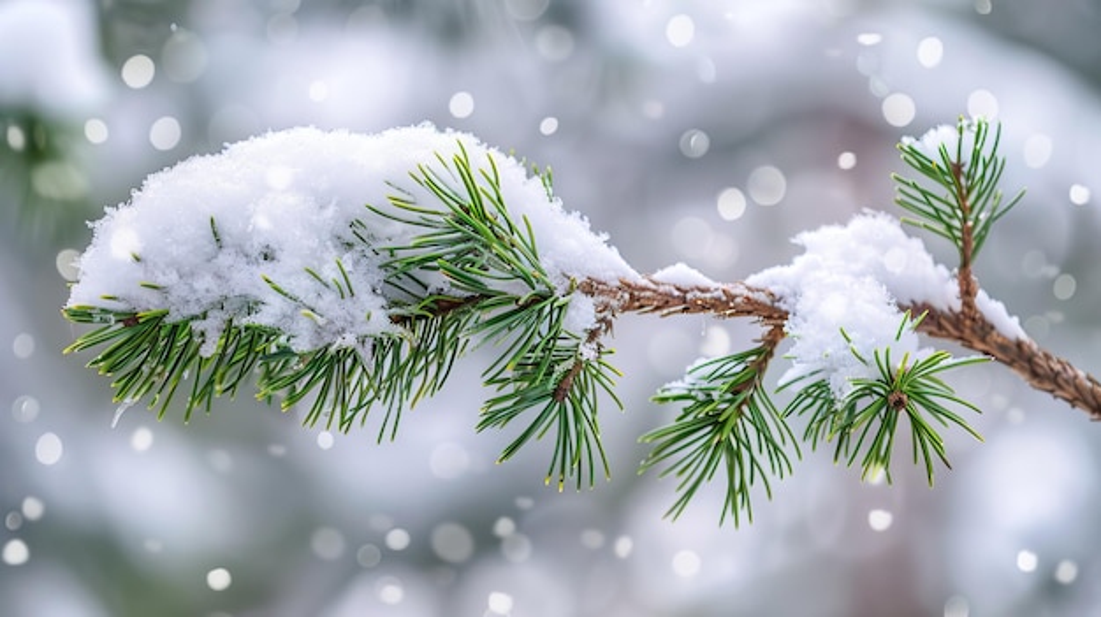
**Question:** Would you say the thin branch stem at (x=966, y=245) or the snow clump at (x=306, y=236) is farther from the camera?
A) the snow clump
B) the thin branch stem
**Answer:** B)

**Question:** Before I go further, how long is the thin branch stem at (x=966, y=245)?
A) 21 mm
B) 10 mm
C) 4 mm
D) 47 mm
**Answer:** D)

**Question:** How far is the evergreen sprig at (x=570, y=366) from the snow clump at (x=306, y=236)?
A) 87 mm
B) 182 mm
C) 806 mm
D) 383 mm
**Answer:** A)

